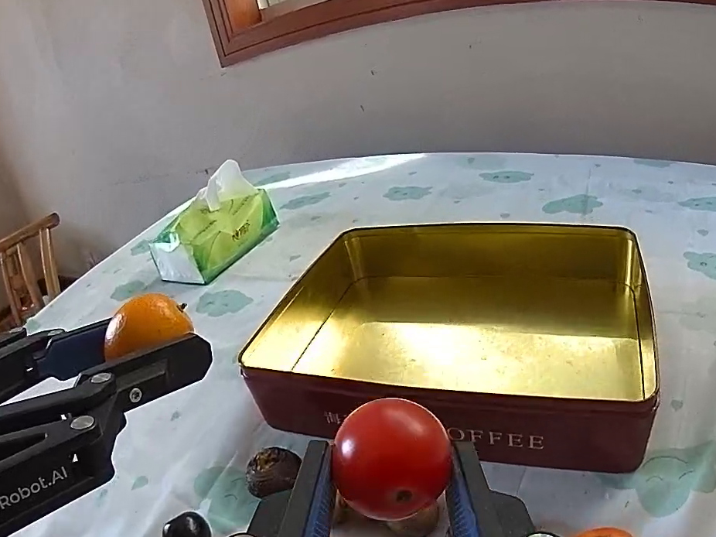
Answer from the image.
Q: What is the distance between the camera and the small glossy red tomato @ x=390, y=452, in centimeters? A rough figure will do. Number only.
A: 11
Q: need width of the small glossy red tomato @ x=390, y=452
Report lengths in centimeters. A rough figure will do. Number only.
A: 3
